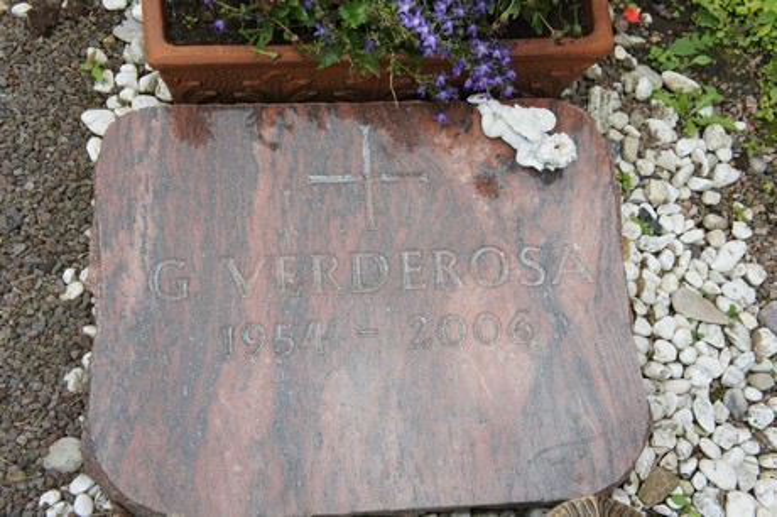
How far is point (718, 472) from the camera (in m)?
1.184
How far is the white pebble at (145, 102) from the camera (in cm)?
134.1
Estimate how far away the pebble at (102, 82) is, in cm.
134.9
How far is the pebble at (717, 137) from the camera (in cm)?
138.9
